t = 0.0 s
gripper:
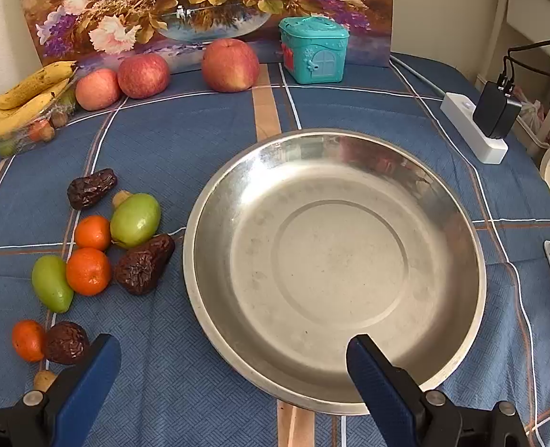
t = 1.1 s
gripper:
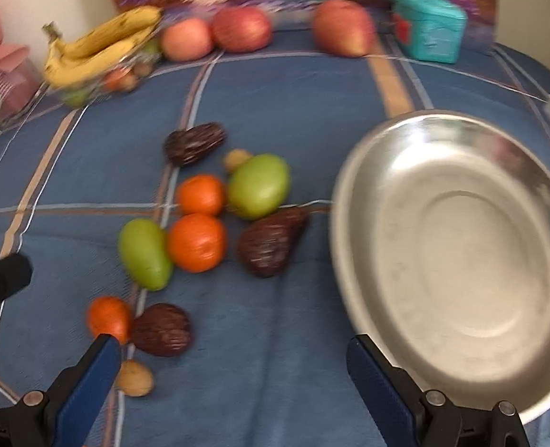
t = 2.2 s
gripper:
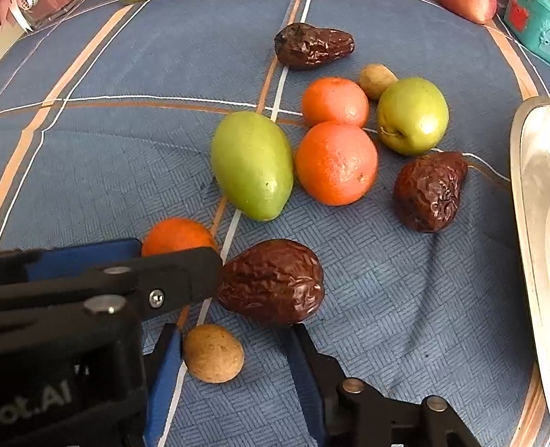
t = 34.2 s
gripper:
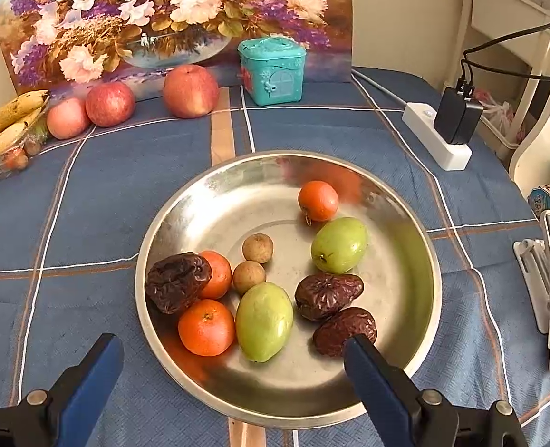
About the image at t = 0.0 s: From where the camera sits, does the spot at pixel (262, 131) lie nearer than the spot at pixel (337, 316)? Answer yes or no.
no
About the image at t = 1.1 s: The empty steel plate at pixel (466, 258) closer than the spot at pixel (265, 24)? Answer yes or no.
yes
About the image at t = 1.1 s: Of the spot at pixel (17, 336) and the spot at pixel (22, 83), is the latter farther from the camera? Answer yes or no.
yes
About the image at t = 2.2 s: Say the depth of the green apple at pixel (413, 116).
12.7 cm
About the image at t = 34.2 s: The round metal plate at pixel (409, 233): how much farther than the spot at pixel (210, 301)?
4.2 cm
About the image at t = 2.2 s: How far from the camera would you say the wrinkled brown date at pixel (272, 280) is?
10.8 cm
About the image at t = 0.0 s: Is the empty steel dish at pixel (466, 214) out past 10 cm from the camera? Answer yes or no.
yes
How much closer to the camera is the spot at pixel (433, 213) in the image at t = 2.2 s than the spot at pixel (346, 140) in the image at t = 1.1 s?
12.4 cm
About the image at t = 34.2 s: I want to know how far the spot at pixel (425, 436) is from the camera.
5.2 cm
